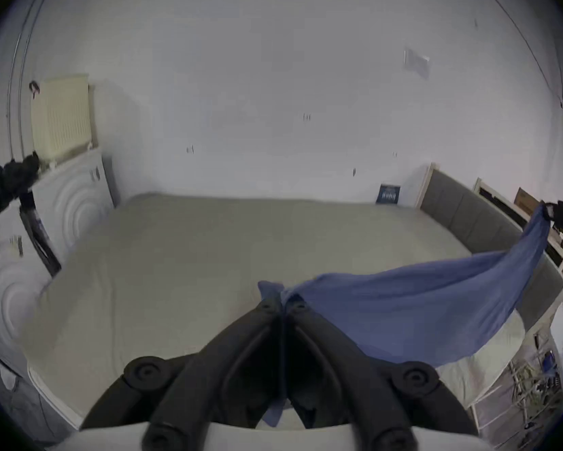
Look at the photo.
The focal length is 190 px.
Is the surface at (403, 151) nearer the camera than the surface at (275, 83), or is it the reverse?
Answer:
the surface at (275, 83)
what depth is the surface at (283, 60) at
A rough figure will do.
Answer:
roughly 0.73 metres
Report the depth value at the surface at (234, 309). A rough figure will do.
Answer:
roughly 0.50 metres
